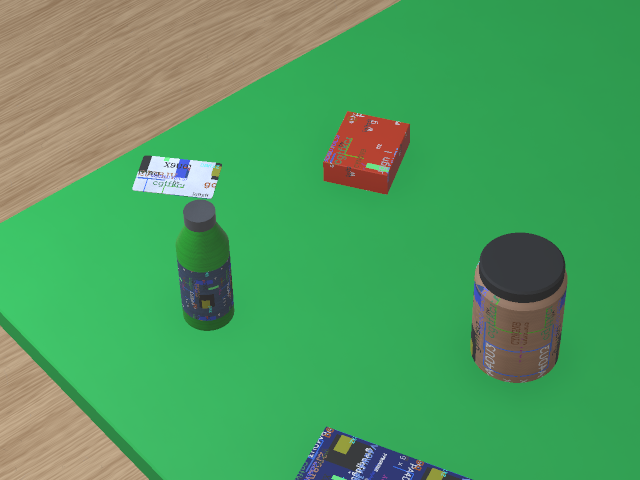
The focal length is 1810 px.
Input: how much farther is the box near x=366, y=152 compared to the jar near x=518, y=307
a) 0.13 m
b) 1.05 m
c) 0.53 m
d) 0.26 m
Output: d) 0.26 m
Input: I need the actual distance from the box near x=366, y=152 to the bottle near x=204, y=268, not the on-screen one.
a) 0.18 m
b) 0.41 m
c) 0.27 m
Output: c) 0.27 m
Input: camera-to-surface at x=27, y=479 minus camera-to-bottle near x=204, y=268?
a) 2.32 m
b) 0.89 m
c) 1.44 m
Output: b) 0.89 m
Input: Check whether the distance from the camera to the card near x=177, y=177 exceeds 3 m.
a) Yes
b) No
Output: b) No
